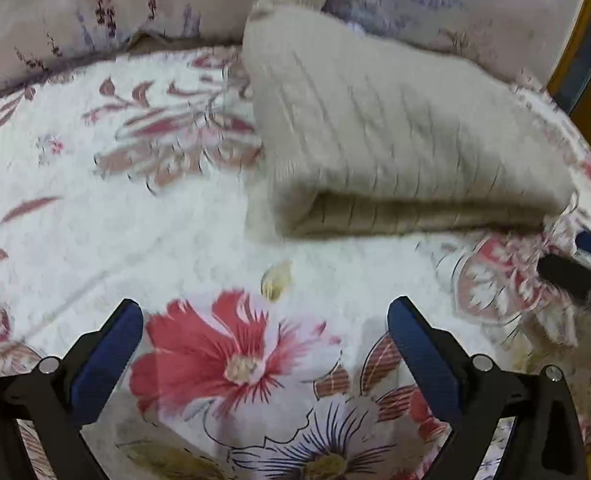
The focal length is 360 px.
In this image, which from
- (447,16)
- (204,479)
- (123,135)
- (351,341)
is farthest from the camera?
(447,16)

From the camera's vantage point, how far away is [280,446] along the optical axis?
0.110 m

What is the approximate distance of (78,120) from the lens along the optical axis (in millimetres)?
200

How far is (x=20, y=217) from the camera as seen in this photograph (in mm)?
146

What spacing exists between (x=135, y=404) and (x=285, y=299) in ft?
0.247

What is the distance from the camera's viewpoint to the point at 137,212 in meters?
0.160

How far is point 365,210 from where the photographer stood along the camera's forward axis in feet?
0.552

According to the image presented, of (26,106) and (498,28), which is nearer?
(26,106)

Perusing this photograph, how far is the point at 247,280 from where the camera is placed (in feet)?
0.484

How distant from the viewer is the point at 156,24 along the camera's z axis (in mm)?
269

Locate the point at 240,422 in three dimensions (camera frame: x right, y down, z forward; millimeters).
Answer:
(-19, 67, 113)

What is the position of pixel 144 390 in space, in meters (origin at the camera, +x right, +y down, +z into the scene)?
(-0.056, 0.058, 0.113)

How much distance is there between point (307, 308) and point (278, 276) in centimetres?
1.9

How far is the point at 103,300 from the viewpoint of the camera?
129 mm

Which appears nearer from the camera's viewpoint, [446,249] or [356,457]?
[356,457]

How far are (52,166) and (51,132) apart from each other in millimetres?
41

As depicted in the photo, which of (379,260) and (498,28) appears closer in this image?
(379,260)

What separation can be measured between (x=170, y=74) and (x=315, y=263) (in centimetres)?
20.2

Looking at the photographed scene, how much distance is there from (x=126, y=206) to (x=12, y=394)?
12.2cm

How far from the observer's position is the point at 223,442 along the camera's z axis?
10.7 centimetres

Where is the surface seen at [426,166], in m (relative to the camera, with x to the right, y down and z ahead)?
(0.065, -0.036, 0.159)

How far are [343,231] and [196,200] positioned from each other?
0.076 meters

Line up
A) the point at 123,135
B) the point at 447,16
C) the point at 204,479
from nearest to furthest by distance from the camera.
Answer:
the point at 204,479, the point at 123,135, the point at 447,16
